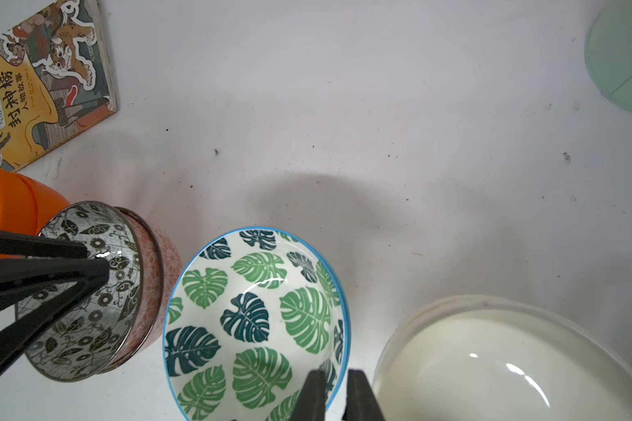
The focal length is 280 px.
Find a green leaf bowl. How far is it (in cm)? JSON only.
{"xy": [258, 320], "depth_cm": 21.3}
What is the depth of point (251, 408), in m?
0.180
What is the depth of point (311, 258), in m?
0.167
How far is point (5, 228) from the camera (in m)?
0.213
